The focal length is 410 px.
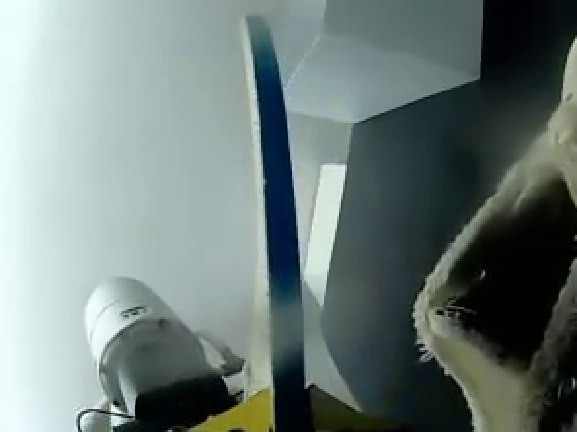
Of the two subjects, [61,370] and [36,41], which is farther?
[61,370]

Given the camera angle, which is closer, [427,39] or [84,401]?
[427,39]

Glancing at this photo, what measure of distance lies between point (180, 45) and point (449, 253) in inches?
58.13

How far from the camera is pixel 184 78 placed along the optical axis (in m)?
1.421

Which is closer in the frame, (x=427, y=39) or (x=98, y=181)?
(x=427, y=39)

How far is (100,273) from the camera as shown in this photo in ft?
4.804

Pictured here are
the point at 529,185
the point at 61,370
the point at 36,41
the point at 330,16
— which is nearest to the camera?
the point at 529,185

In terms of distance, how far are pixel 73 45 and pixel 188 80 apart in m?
0.502

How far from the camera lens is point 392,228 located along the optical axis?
1.545 ft

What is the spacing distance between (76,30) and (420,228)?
1529 millimetres

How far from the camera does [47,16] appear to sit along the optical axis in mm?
1304

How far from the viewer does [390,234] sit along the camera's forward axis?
0.473m

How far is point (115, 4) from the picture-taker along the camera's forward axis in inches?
52.68

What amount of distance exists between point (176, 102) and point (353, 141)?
964 mm

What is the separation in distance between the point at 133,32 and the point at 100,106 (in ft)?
1.008

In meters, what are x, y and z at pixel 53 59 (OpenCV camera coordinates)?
(-0.914, -0.629, 1.334)

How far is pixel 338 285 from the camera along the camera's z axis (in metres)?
0.663

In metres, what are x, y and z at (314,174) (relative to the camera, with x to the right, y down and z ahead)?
(0.098, -0.159, 1.546)

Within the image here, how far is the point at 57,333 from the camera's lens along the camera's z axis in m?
1.455

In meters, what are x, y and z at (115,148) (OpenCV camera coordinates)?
(-0.639, -0.257, 1.420)

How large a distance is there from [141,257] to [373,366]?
1219 millimetres

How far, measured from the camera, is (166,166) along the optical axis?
1.460 m

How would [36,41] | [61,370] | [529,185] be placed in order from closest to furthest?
1. [529,185]
2. [36,41]
3. [61,370]
